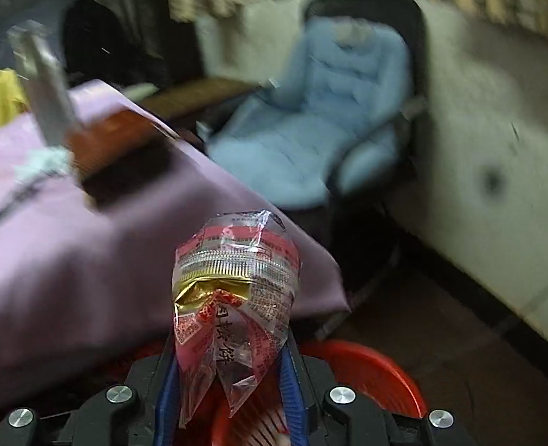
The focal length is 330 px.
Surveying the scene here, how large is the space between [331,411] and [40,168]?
439 mm

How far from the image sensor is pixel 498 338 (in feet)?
2.755

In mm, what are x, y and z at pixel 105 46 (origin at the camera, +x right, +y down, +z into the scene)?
(-1265, -1428, 2115)

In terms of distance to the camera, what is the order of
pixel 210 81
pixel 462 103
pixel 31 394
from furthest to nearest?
1. pixel 210 81
2. pixel 462 103
3. pixel 31 394

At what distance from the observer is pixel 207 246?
10.4cm

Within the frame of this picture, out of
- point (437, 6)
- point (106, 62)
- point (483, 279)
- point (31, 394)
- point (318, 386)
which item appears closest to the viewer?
point (318, 386)

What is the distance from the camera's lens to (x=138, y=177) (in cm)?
22.8

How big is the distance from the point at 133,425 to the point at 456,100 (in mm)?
921

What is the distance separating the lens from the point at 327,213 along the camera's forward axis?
0.652 meters

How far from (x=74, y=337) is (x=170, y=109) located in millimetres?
1357

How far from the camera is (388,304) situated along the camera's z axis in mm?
1028

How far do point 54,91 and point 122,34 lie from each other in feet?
7.452

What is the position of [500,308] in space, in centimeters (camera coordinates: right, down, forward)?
(70.9, 24.4, 83.1)

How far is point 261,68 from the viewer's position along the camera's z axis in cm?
140.6

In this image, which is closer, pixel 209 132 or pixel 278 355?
pixel 278 355

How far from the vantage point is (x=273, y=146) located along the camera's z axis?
94.8 cm

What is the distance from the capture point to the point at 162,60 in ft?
5.742

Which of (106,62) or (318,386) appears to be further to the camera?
(106,62)

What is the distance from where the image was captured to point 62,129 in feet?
1.330

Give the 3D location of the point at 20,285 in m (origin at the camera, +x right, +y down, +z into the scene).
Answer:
(-0.183, 0.043, 0.188)

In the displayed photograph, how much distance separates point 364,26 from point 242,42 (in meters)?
0.848

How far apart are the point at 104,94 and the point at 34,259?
55.6cm

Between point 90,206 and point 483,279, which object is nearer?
point 90,206
